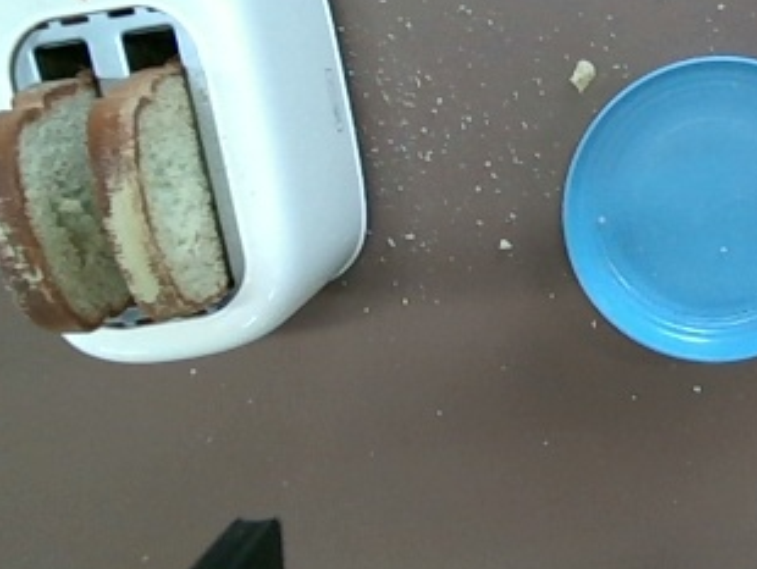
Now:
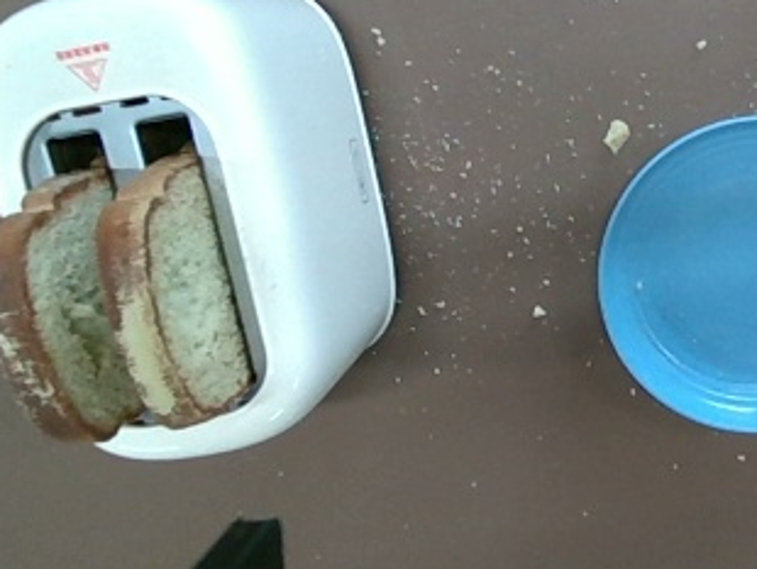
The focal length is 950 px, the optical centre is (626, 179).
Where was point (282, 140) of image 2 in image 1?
[263, 55]
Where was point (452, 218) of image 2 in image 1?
[423, 152]
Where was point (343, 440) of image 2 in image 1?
[312, 368]
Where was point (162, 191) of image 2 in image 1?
[149, 92]
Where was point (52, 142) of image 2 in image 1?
[39, 51]
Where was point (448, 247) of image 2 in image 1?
[418, 181]
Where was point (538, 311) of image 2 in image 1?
[504, 244]
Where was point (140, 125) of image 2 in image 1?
[126, 36]
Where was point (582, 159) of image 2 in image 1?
[549, 98]
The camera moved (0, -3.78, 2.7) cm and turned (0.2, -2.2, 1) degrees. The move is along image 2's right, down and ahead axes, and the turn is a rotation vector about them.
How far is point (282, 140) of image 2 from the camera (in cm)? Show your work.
In image 1: (263, 55)
Lens distortion: small
With the camera's turn undone = (263, 55) rotated by (-0.2, 2.2, -1) degrees = (302, 66)
Shift in y = 66 - 140 = -74 px
Pixels from centre = 66 - 179 = -113 px
Depth = (focal length * move down - pixels from centre * move ahead) / shift = (950 * (-3.78) - (-113) * 2.7) / (-74) = (-3591 - (-305.1)) / (-74) = -3285.9 / (-74) = 44.4 cm
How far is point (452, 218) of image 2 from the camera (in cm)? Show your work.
In image 1: (423, 152)
Lens distortion: small
With the camera's turn undone = (423, 152) rotated by (-0.2, 2.2, -1) degrees = (460, 159)
Shift in y = 159 - 218 = -59 px
Pixels from centre = 159 - 179 = -20 px
Depth = (focal length * move down - pixels from centre * move ahead) / shift = (950 * (-3.78) - (-20) * 2.7) / (-59) = (-3591 - (-54)) / (-59) = -3537 / (-59) = 59.9 cm
